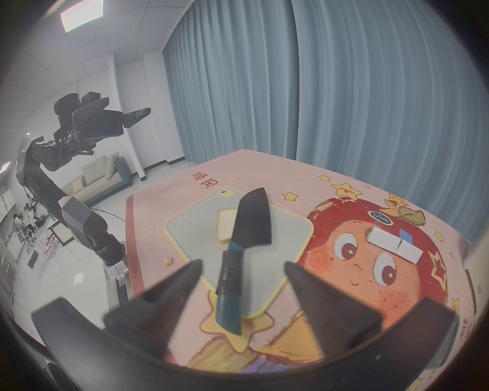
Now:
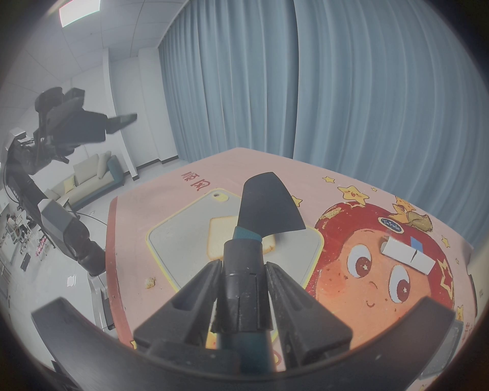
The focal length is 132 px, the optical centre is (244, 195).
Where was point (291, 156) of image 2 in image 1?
[294, 158]
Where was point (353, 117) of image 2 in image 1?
[353, 118]
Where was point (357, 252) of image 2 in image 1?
[344, 239]
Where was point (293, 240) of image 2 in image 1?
[287, 227]
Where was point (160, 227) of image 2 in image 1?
[175, 218]
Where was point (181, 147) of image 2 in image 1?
[188, 148]
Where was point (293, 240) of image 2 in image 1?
[286, 226]
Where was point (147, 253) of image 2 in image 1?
[165, 239]
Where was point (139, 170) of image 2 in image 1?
[147, 171]
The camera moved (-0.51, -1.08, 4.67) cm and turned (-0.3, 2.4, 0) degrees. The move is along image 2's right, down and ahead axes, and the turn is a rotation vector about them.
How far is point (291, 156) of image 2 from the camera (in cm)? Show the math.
Match in image 1: (294, 158)
Lens distortion: small
With the camera's turn undone = (294, 158) rotated by (0.3, -2.4, 0) degrees = (288, 158)
Disparity in x = 288 - 291 = -3 px, too small to triangulate
Depth ≈ 96.5 cm
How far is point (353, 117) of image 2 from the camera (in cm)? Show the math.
Match in image 1: (353, 118)
Lens distortion: too large to triangulate
Depth ≈ 56.4 cm
